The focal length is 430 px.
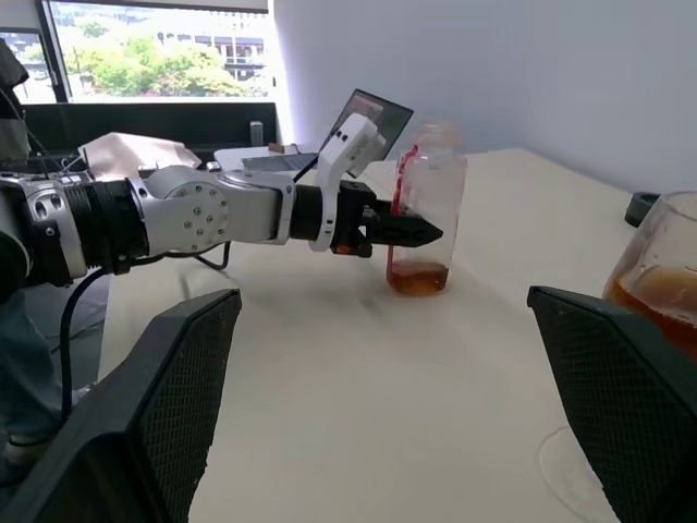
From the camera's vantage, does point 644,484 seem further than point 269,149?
No

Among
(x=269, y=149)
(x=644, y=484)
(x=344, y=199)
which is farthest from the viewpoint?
(x=269, y=149)

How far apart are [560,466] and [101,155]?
125.6cm

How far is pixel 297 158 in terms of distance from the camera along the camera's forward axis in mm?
897

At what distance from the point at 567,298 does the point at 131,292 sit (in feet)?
1.323

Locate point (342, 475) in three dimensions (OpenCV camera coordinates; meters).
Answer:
(-0.001, 0.129, 0.255)

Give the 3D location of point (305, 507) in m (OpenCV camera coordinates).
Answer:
(-0.021, 0.138, 0.236)

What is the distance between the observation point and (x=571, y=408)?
0.085 meters

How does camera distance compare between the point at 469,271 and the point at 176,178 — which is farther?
the point at 469,271

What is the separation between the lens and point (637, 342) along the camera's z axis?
2.72 inches

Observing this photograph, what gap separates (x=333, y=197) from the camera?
0.353 metres

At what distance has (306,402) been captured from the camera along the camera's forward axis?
302mm

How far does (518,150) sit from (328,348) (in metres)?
0.701

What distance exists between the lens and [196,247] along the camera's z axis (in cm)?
33.1

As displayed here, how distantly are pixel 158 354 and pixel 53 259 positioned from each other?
26.5 centimetres

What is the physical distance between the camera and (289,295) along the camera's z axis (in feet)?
1.354

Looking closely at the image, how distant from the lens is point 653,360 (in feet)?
0.216

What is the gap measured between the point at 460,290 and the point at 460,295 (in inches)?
0.44

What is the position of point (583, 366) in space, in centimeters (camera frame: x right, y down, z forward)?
(4.6, 2.0, 8.1)

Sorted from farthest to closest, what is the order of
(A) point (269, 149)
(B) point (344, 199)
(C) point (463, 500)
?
(A) point (269, 149) → (B) point (344, 199) → (C) point (463, 500)

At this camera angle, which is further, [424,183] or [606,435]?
[424,183]

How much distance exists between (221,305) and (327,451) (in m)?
0.212

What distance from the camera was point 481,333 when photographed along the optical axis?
0.377m
